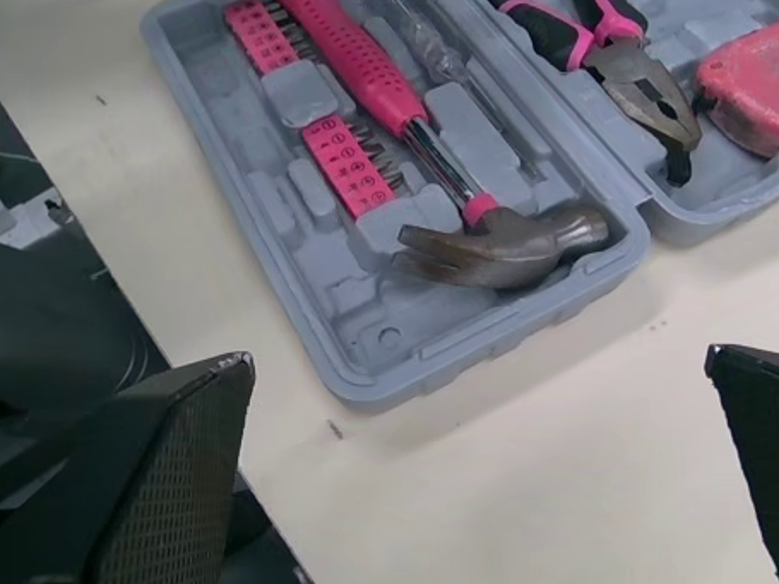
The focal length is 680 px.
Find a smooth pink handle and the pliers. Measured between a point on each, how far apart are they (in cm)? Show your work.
Smooth pink handle: at (356, 57), depth ≈ 26.7 cm
Pliers: at (605, 43), depth ≈ 27.8 cm
Gap in the image plane ≈ 10.2 cm
Depth gap = 27.8 - 26.7 = 1.1 cm
Straight-line distance = sqrt(gap in the image plane^2 + depth gap^2) = sqrt(10.2^2 + 1.1^2) = 10.3 cm
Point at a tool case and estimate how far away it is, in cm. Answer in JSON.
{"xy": [387, 334], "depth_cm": 22.7}
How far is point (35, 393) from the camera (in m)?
0.37
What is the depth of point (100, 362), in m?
0.39
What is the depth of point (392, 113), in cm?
25.4
